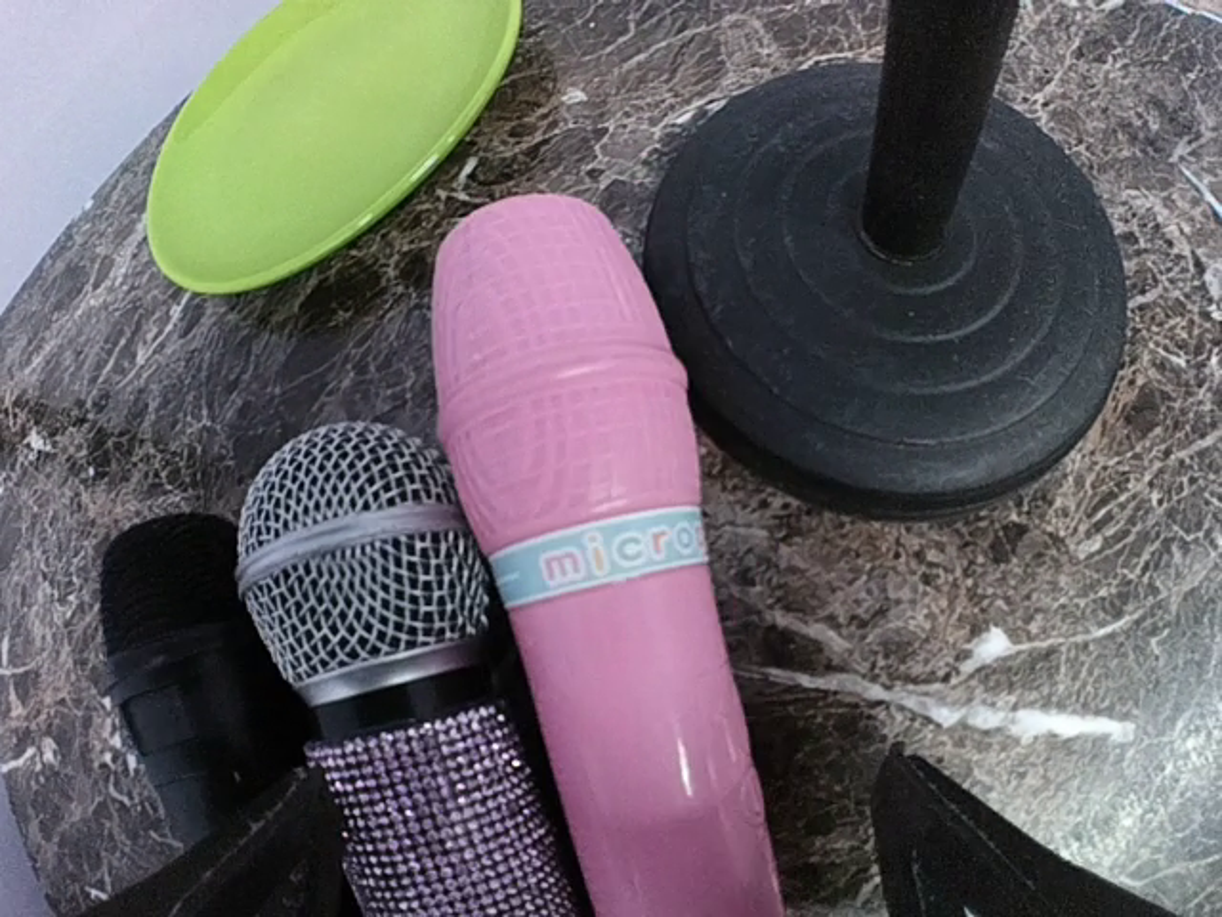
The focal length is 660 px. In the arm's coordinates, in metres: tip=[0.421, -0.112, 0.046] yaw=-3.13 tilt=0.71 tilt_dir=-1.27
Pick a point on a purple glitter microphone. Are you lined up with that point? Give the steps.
Purple glitter microphone: at (363, 577)
Spot straight below the gripper: (611, 808)
Offset right in the picture ≈ -0.038 m
Offset up in the picture ≈ 0.037 m
Picture right, in the arm's axes = (cos(yaw), sin(yaw)) = (cos(-3.13), sin(-3.13)) = (-1.000, -0.012)
Picture up, in the arm's axes = (-sin(yaw), cos(yaw)) = (0.012, -1.000)
Move = offset right · picture right + offset up · picture up = -0.038 · (-1.000, -0.012) + 0.037 · (0.012, -1.000) = (0.038, -0.037) m
Target = tip + move = (0.421, -0.112) + (0.038, -0.037) = (0.459, -0.149) m
Length of the move = √(0.038² + (-0.037)²) = 0.053 m
Lined up (within 0.02 m)? 0.053 ≥ 0.02, so no
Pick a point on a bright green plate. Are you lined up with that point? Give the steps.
Bright green plate: at (329, 113)
Spot straight below the gripper: (611, 808)
Offset right in the picture ≈ -0.097 m
Offset up in the picture ≈ 0.190 m
Picture right, in the arm's axes = (cos(yaw), sin(yaw)) = (cos(-3.13), sin(-3.13)) = (-1.000, -0.012)
Picture up, in the arm's axes = (-sin(yaw), cos(yaw)) = (0.012, -1.000)
Move = offset right · picture right + offset up · picture up = -0.097 · (-1.000, -0.012) + 0.190 · (0.012, -1.000) = (0.099, -0.189) m
Target = tip + move = (0.421, -0.112) + (0.099, -0.189) = (0.520, -0.301) m
Length of the move = √(0.099² + (-0.189)²) = 0.213 m
Lined up (within 0.02 m)? 0.213 ≥ 0.02, so no
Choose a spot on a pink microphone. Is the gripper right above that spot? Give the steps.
Pink microphone: at (562, 383)
Spot straight below the gripper: (611, 808)
Offset right in the picture ≈ -0.003 m
Offset up in the picture ≈ 0.065 m
Picture right, in the arm's axes = (cos(yaw), sin(yaw)) = (cos(-3.13), sin(-3.13)) = (-1.000, -0.012)
Picture up, in the arm's axes = (-sin(yaw), cos(yaw)) = (0.012, -1.000)
Move = offset right · picture right + offset up · picture up = -0.003 · (-1.000, -0.012) + 0.065 · (0.012, -1.000) = (0.004, -0.065) m
Target = tip + move = (0.421, -0.112) + (0.004, -0.065) = (0.425, -0.177) m
Length of the move = √(0.004² + (-0.065)²) = 0.065 m
Lined up (within 0.02 m)? 0.065 ≥ 0.02, so no
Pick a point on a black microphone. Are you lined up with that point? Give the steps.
Black microphone: at (218, 726)
Spot straight below the gripper: (611, 808)
Offset right in the picture ≈ -0.072 m
Offset up in the picture ≈ 0.009 m
Picture right, in the arm's axes = (cos(yaw), sin(yaw)) = (cos(-3.13), sin(-3.13)) = (-1.000, -0.012)
Picture up, in the arm's axes = (-sin(yaw), cos(yaw)) = (0.012, -1.000)
Move = offset right · picture right + offset up · picture up = -0.072 · (-1.000, -0.012) + 0.009 · (0.012, -1.000) = (0.072, -0.008) m
Target = tip + move = (0.421, -0.112) + (0.072, -0.008) = (0.493, -0.120) m
Length of the move = √(0.072² + (-0.008)²) = 0.072 m
Lined up (within 0.02 m)? 0.072 ≥ 0.02, so no
